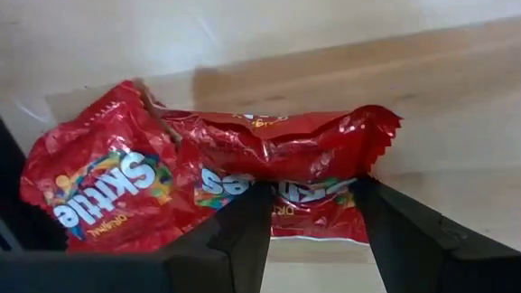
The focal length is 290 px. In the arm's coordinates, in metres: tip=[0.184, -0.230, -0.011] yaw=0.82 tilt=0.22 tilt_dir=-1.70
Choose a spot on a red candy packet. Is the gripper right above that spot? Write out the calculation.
Red candy packet: at (97, 180)
Spot straight below the gripper: (318, 190)
Gap right in the image ≈ -0.089 m
Gap up in the image ≈ -0.001 m
Image right, in the arm's axes = (cos(yaw), sin(yaw)) = (cos(0.82), sin(0.82)) = (0.682, 0.731)
Image up, in the arm's axes = (-sin(yaw), cos(yaw)) = (-0.731, 0.682)
Move = gap right × image right + gap up × image up = -0.089 × (0.682, 0.731) + (-0.001) × (-0.731, 0.682) = (-0.060, -0.066) m
New position = tip + move = (0.184, -0.230) + (-0.060, -0.066) = (0.124, -0.296) m
Length of the move = √((-0.060)² + (-0.066)²) = 0.089 m
Lined up (within 0.02 m)? 0.089 ≥ 0.02, so no
